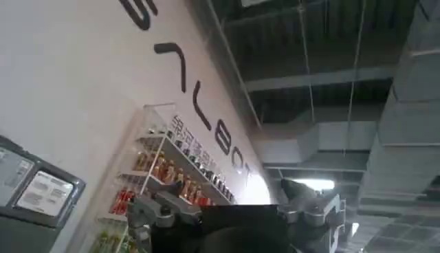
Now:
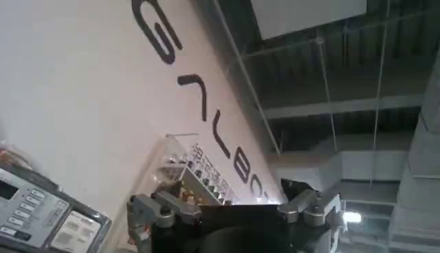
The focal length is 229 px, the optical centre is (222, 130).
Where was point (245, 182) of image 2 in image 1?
[227, 154]
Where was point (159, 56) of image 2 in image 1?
[133, 21]
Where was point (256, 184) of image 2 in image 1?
[237, 156]
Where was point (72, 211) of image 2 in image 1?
[39, 171]
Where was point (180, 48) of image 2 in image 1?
[156, 14]
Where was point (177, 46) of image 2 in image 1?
[153, 12]
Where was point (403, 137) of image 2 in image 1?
[375, 109]
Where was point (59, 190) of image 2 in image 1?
[23, 150]
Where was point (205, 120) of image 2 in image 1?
[184, 91]
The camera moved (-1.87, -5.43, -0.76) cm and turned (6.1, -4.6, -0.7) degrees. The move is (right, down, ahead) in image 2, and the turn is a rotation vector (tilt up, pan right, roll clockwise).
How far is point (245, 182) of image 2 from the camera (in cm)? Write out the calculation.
Match in image 1: (227, 154)
Lens distortion: small
Without the rotation = (227, 154) rotated by (-6.1, 4.6, 0.7) degrees = (245, 179)
Disparity in y = 179 - 182 = -3 px, too small to triangulate
Depth by eye: about 384.0 cm
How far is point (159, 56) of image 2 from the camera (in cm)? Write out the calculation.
Match in image 1: (133, 21)
Lens distortion: small
Without the rotation = (133, 21) rotated by (-6.1, 4.6, 0.7) degrees = (158, 51)
Disparity in y = 51 - 56 = -5 px, too small to triangulate
Depth by eye: about 228.3 cm
